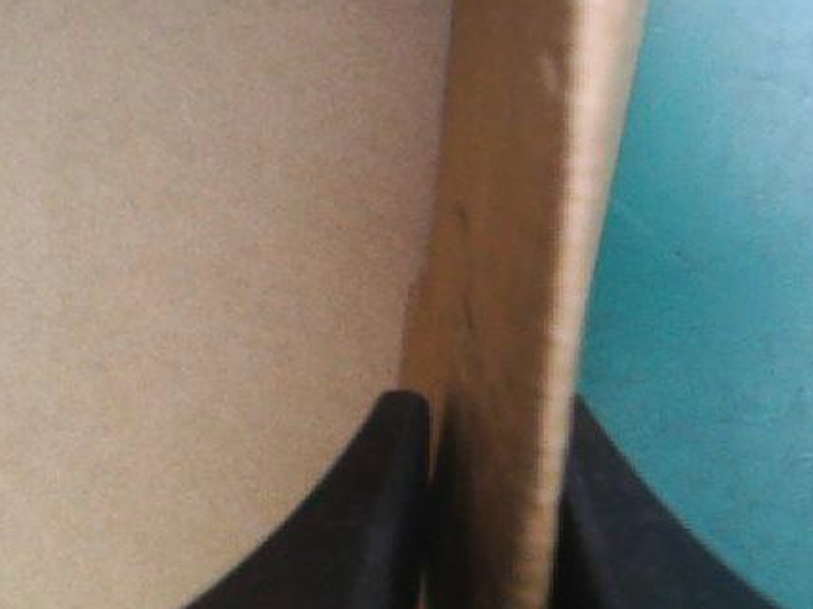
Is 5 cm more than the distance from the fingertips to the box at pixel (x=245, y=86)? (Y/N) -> N
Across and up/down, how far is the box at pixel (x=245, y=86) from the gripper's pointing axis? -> left by 4.1 cm, up by 3.6 cm
